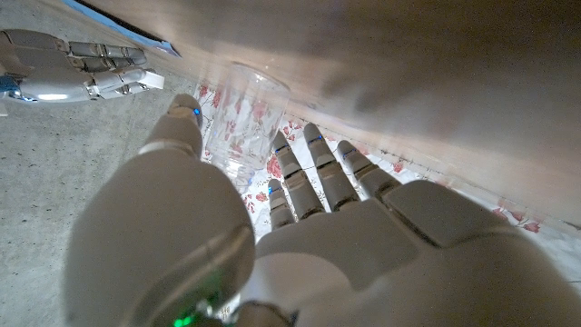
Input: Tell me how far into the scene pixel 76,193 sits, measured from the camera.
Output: Estimated at 72.4 centimeters.
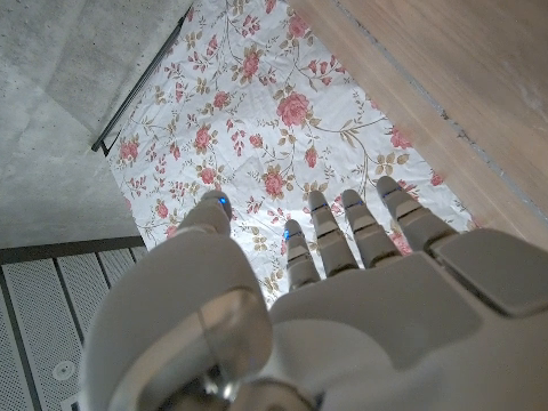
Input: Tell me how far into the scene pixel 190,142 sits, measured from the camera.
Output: Estimated at 83.0 centimeters.
